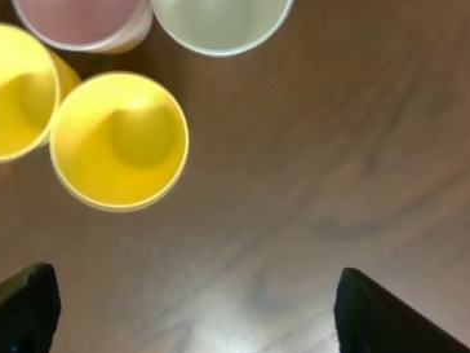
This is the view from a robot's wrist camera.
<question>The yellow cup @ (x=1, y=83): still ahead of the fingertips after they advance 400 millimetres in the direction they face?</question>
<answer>No</answer>
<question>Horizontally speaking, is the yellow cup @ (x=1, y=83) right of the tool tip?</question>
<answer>No</answer>
